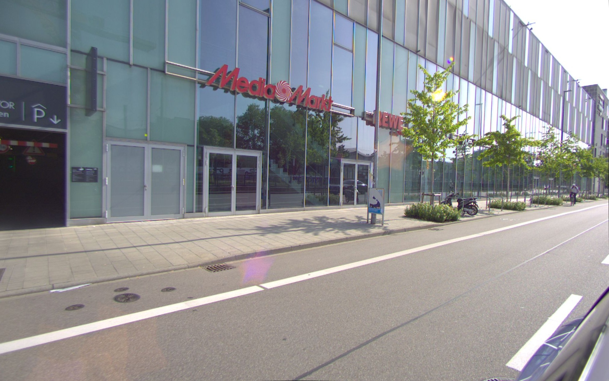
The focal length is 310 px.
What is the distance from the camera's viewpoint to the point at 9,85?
776 centimetres

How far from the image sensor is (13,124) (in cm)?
780

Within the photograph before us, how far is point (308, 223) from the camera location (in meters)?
10.6

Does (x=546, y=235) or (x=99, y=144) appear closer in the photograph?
(x=99, y=144)

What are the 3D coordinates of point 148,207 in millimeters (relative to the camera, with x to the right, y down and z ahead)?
(-4785, 636, 9909)

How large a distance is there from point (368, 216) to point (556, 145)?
24.0 metres

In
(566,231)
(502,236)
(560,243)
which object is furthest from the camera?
(566,231)

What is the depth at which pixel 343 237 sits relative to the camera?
8.70 metres

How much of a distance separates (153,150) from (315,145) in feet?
38.6

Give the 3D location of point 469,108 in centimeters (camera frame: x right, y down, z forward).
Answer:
(739, -328, 1372)

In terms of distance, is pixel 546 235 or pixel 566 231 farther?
pixel 566 231

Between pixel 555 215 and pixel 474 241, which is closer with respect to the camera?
pixel 474 241

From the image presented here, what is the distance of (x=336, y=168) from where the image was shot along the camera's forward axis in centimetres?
4607

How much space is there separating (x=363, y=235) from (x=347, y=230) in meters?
0.56

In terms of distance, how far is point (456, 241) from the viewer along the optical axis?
862 centimetres

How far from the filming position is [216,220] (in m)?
10.3

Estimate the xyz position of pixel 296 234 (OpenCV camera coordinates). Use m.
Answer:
(-0.11, 1.26, 8.72)

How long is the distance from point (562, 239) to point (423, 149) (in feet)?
23.5

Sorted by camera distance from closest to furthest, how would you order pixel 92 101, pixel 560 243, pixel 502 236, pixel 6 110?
pixel 6 110 → pixel 560 243 → pixel 92 101 → pixel 502 236

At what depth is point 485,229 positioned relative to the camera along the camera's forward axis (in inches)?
437

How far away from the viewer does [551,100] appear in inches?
1556

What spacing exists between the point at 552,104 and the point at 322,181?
3770 centimetres

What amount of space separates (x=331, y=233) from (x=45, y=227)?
7.78 meters
